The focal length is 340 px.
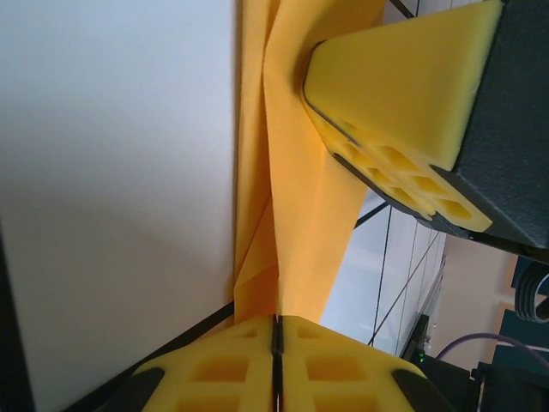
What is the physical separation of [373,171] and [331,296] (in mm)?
66

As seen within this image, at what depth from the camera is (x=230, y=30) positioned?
0.072 metres

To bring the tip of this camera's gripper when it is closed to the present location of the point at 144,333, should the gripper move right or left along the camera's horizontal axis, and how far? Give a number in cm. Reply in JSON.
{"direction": "left", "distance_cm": 2.7}

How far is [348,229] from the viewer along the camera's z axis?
0.460ft

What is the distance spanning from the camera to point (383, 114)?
0.249 ft

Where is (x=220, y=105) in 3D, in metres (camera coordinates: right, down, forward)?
(-0.011, -0.022, 0.073)

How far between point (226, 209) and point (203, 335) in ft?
0.102

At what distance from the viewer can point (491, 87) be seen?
2.72 inches

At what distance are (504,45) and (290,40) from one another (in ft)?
0.151

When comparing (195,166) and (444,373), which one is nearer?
(195,166)

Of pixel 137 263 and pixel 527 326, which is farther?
pixel 527 326

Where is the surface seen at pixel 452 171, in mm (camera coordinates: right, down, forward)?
(38, -8, 72)

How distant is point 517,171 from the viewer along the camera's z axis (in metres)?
0.074

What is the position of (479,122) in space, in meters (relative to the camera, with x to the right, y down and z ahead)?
(0.043, -0.018, 0.070)

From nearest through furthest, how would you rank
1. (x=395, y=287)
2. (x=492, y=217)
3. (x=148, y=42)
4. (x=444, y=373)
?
1. (x=148, y=42)
2. (x=492, y=217)
3. (x=395, y=287)
4. (x=444, y=373)

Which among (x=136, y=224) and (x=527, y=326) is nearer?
(x=136, y=224)

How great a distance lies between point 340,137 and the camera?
3.93 inches

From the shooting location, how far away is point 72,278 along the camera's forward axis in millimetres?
53

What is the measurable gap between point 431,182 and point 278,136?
0.042m

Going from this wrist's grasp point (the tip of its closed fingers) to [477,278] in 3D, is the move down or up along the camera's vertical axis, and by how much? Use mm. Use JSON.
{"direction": "down", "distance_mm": 95}

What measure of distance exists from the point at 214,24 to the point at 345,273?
12.5 cm

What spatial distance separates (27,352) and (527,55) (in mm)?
105

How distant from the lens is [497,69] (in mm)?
69

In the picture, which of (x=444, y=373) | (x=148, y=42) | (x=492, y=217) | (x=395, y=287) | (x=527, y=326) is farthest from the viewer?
(x=527, y=326)

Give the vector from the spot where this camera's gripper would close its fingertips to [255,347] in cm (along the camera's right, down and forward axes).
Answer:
(-0.5, -0.5, -2.2)

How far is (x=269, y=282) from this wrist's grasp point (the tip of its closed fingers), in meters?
0.013

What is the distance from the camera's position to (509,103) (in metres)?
0.071
